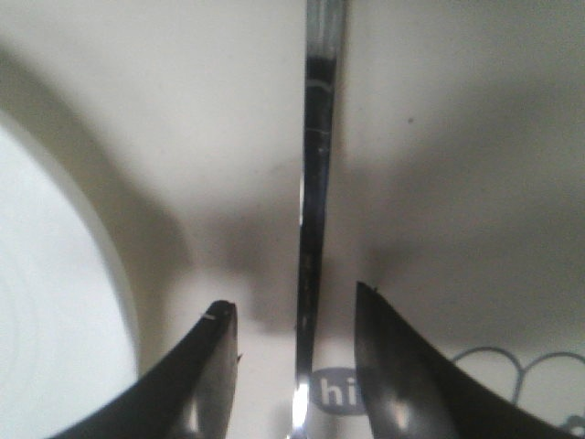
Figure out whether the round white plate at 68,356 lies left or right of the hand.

Left

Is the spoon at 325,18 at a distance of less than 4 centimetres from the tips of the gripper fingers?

No

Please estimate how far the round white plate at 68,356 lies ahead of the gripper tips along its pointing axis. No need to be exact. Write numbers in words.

Two centimetres

